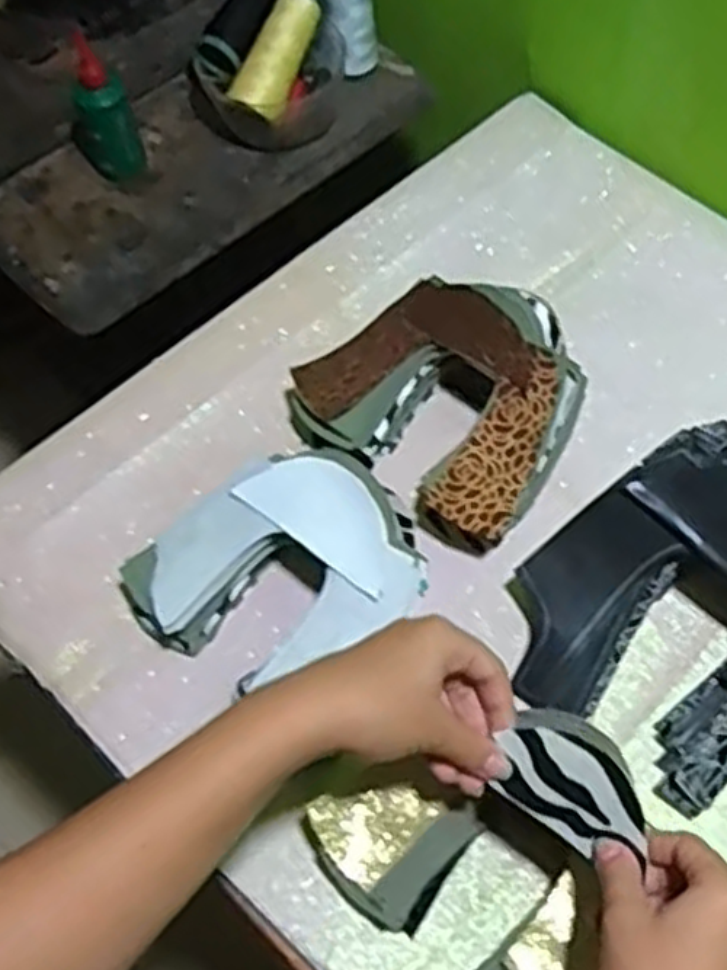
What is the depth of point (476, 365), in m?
0.625
